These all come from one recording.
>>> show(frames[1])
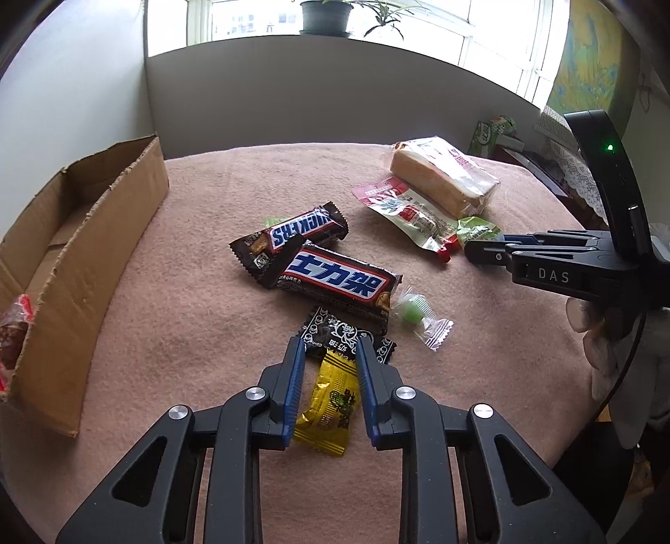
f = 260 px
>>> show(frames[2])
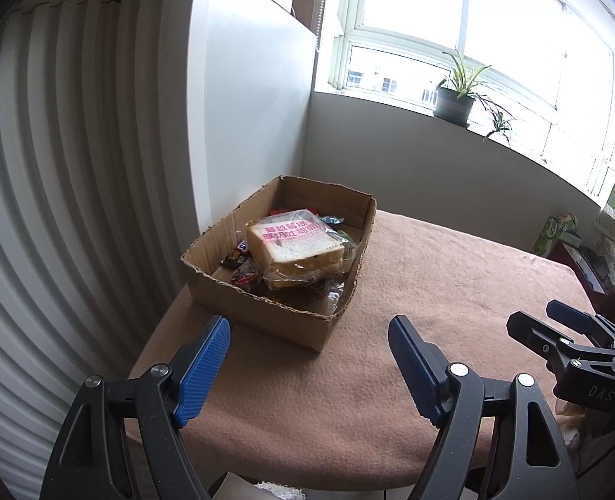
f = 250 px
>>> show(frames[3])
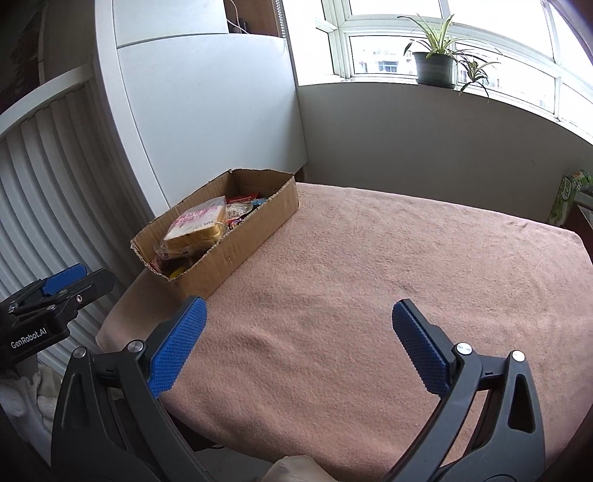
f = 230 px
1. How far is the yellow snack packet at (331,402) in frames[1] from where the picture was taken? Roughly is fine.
~109 mm
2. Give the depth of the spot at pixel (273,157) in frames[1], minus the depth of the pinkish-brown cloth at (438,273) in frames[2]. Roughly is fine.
-78 mm
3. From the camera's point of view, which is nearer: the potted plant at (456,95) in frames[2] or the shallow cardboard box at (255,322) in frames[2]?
the shallow cardboard box
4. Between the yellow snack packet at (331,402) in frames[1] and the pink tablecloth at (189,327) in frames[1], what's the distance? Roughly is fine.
~91 mm
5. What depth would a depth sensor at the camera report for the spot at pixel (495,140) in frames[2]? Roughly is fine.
~682 mm
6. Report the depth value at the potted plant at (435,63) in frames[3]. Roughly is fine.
~473 mm
